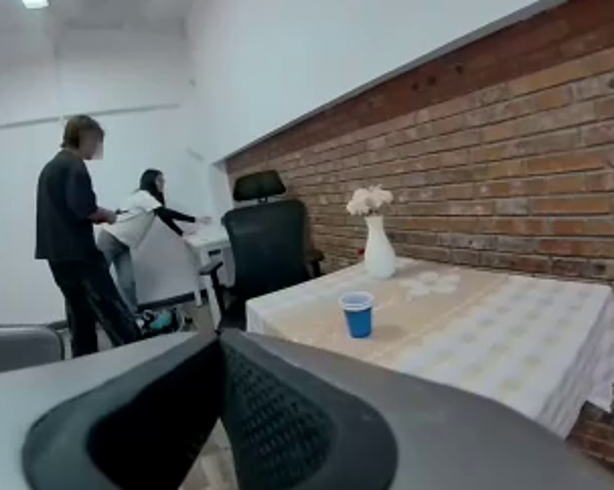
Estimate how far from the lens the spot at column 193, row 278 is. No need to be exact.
3.1 m.
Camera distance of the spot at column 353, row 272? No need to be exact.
1.1 m.
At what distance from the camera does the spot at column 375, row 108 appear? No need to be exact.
1.3 m.
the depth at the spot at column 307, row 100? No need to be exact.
1.4 m.
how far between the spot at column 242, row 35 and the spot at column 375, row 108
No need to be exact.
1.2 m.
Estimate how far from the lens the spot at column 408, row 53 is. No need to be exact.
0.9 m.
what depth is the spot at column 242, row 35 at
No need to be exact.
1.7 m.
